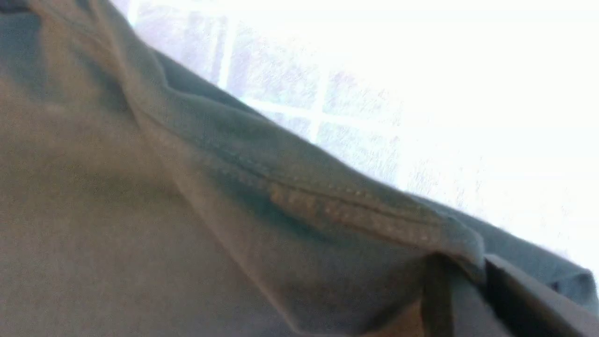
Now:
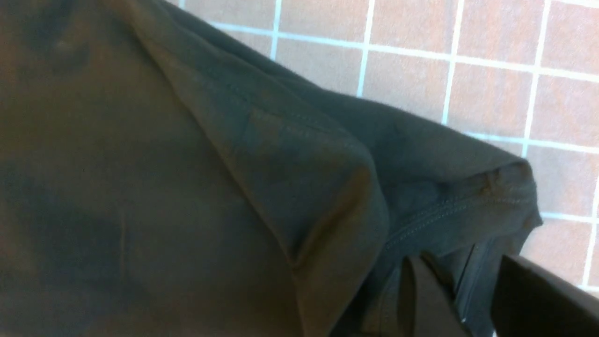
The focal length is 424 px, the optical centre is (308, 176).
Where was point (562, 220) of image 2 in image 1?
out of view
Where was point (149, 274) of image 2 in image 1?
out of view
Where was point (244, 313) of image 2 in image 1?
out of view
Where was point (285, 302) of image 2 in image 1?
out of view
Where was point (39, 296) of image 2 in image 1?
out of view
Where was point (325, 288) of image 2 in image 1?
out of view
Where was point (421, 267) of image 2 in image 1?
on the gripper
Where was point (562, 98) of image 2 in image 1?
out of view
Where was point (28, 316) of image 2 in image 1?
out of view
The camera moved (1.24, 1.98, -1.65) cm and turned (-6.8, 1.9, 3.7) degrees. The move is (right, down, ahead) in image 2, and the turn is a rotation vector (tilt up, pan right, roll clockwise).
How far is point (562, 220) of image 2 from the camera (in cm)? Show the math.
Match in image 1: out of view, so can't triangulate
Depth by eye ≈ 26.2 cm
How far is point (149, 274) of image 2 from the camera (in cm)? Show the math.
Match in image 1: out of view, so can't triangulate
Depth by eye ≈ 22.5 cm
